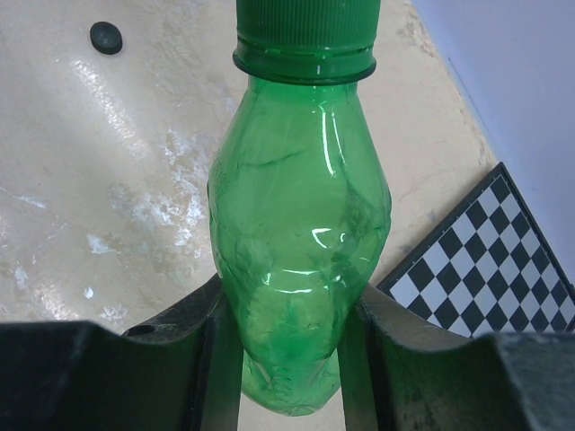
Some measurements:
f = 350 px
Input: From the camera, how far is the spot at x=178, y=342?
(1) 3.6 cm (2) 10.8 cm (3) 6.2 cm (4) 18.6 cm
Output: (3)
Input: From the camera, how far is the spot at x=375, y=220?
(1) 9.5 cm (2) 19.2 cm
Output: (1)
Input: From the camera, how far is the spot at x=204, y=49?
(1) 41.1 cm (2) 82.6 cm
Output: (1)
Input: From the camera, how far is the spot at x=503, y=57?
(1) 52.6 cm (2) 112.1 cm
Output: (1)
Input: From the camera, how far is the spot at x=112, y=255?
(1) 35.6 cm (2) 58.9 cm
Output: (1)
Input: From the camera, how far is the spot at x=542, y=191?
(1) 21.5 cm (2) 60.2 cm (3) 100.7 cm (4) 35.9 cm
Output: (2)
